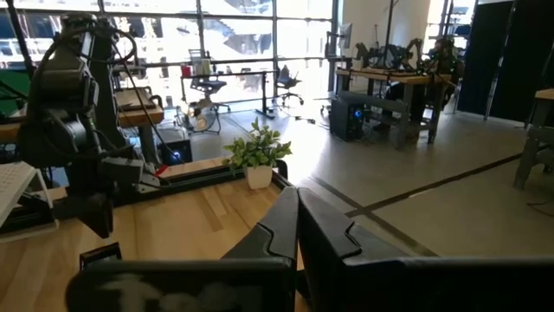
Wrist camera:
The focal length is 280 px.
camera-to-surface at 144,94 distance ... 203cm
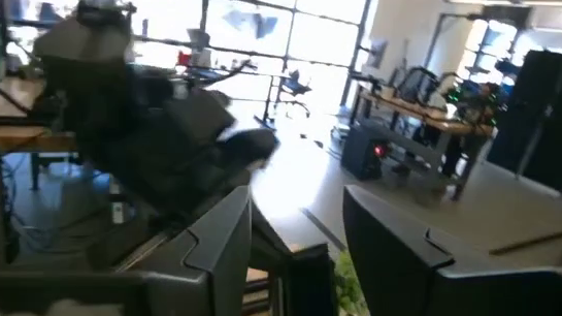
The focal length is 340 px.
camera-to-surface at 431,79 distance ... 377cm
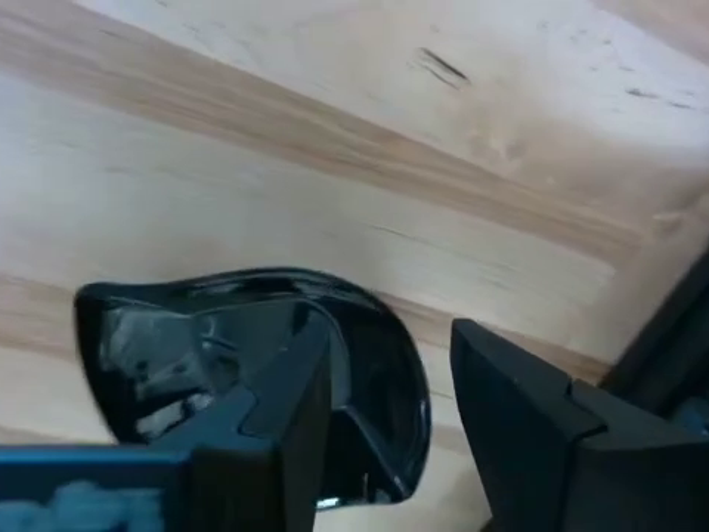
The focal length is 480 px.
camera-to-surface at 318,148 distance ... 12cm
